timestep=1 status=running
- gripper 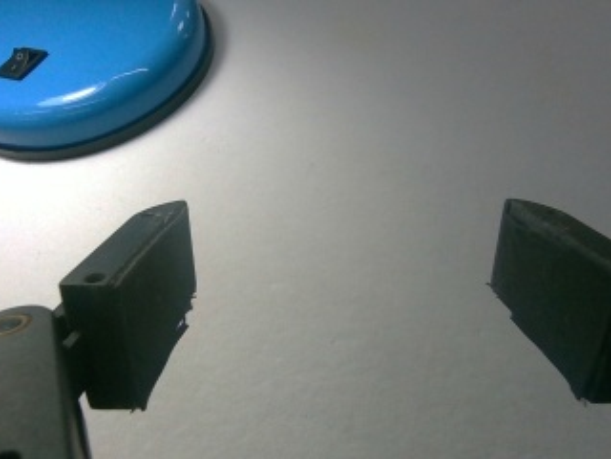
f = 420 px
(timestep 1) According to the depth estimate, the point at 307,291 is 6.0 in from the camera.
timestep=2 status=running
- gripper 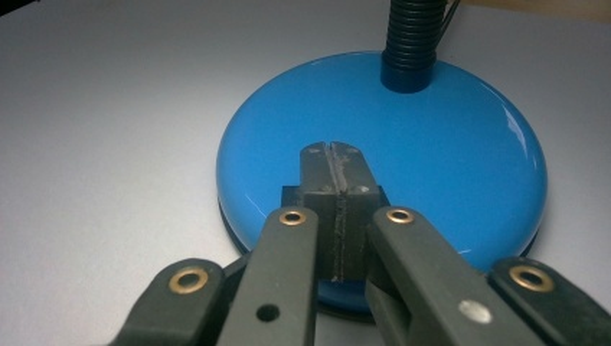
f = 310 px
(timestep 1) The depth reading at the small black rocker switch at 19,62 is 7.9 in.
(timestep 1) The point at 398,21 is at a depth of 9.2 in.
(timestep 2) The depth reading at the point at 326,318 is 4.4 in.
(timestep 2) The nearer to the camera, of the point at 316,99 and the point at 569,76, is the point at 316,99.
